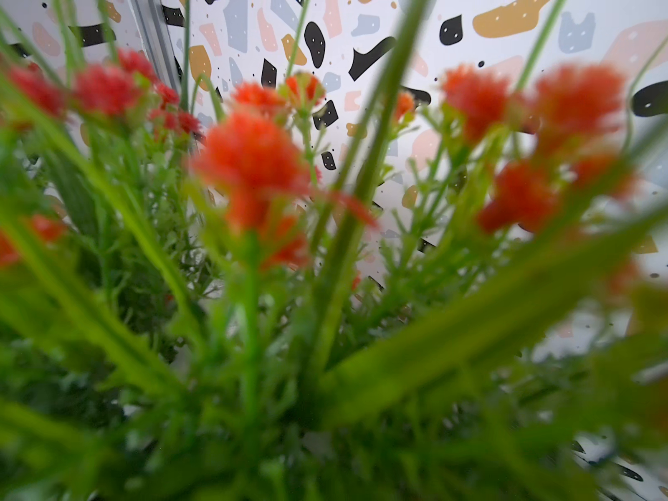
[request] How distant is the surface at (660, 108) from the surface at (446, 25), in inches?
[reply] Around 7in
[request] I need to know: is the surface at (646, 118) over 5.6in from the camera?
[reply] Yes
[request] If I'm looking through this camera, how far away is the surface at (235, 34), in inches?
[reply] Around 15in
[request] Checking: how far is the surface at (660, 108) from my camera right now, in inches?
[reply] Around 9in
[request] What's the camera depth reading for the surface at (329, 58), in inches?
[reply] Around 13in
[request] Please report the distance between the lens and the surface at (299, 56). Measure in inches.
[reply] Around 14in
